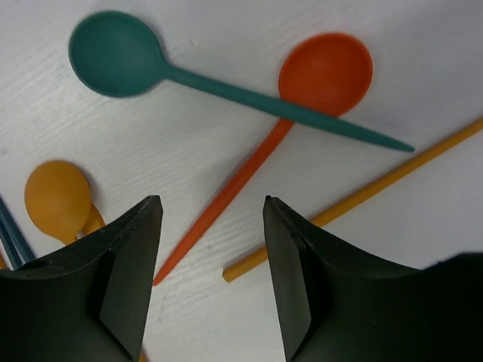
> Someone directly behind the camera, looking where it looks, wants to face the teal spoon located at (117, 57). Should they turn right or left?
left
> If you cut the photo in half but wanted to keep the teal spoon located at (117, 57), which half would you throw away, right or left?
right
